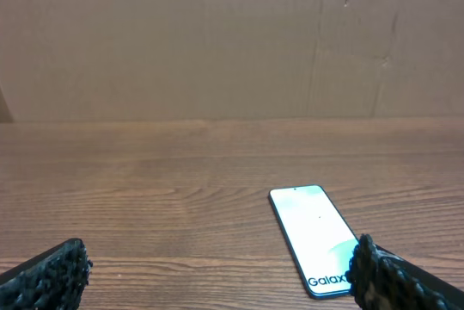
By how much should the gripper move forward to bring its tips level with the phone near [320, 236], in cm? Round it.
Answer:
Still 17 centimeters.
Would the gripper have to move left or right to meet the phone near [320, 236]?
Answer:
Right, judging by the image.
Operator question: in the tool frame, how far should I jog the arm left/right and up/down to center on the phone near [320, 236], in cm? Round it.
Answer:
It's 11 centimeters to the right and 15 centimeters down.
